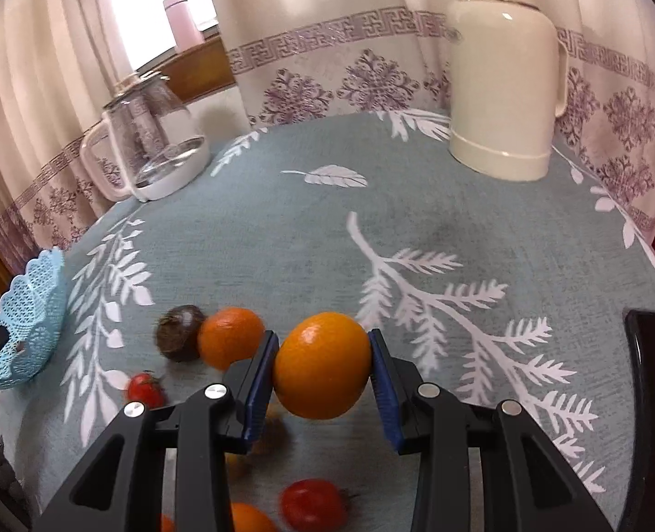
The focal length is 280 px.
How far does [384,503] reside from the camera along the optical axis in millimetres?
92

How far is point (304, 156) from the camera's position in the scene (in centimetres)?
33.5

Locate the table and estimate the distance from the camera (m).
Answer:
[417, 220], 0.212 m

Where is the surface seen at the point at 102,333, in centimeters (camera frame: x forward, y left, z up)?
(20.2, 21.6, -6.5)

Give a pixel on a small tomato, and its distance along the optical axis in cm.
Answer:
(144,387), 13.6 cm

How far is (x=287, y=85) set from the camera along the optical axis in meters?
0.438

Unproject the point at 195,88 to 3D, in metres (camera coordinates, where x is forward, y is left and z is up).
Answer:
(0.480, 0.288, 0.389)

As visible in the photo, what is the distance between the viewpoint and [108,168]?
1.789ft

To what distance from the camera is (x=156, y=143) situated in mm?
365

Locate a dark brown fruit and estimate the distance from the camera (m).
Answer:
[180,332], 0.161 m

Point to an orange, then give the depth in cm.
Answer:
[323, 365], 9.4 cm

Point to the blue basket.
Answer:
[27,325]

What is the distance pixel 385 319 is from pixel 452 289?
0.047 meters

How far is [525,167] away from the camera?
0.220m

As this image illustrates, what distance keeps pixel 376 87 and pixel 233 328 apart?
1.526ft

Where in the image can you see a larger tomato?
(313, 507)

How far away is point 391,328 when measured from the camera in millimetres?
155

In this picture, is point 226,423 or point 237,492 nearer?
point 226,423

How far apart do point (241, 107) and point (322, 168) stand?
14.01 inches

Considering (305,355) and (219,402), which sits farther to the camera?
(305,355)

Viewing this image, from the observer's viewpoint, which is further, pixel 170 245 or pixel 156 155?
pixel 156 155

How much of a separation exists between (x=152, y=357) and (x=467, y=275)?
9.12 inches

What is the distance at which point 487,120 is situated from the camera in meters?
0.213
